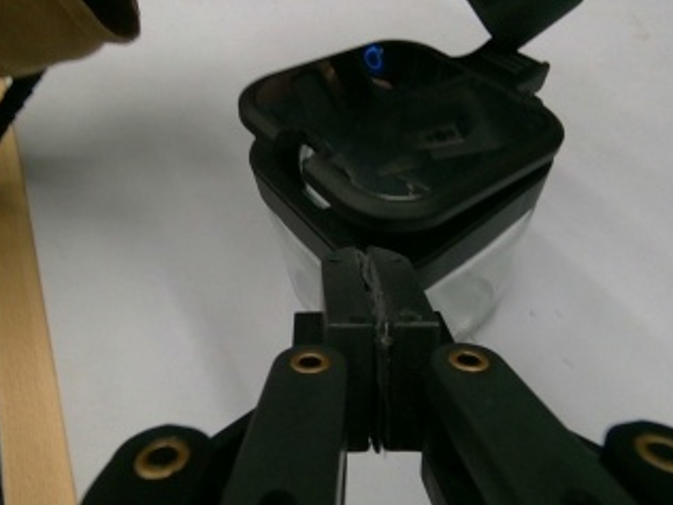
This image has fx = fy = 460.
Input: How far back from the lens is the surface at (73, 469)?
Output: approximately 6.7 in
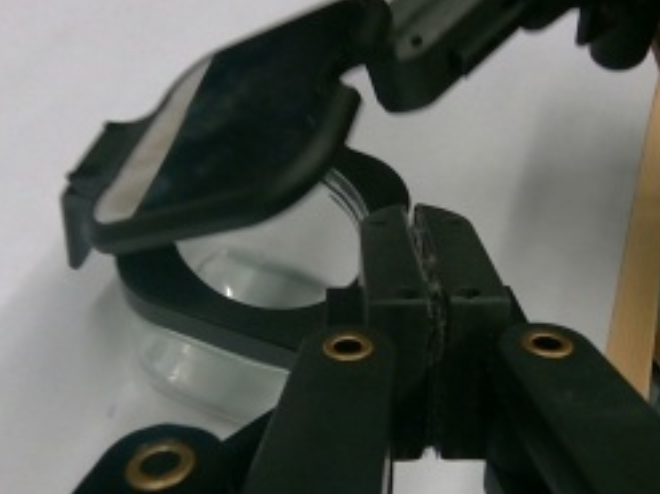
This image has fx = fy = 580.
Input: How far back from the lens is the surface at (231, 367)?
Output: approximately 8.8 in
